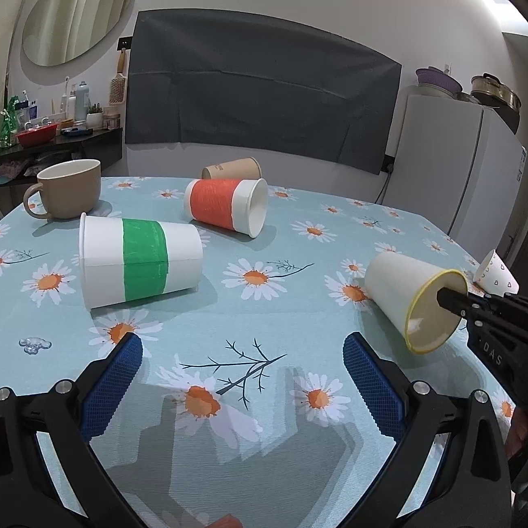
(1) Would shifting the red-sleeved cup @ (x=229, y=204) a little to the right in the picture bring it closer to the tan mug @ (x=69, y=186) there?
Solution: no
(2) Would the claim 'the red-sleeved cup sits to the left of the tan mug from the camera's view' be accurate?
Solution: no
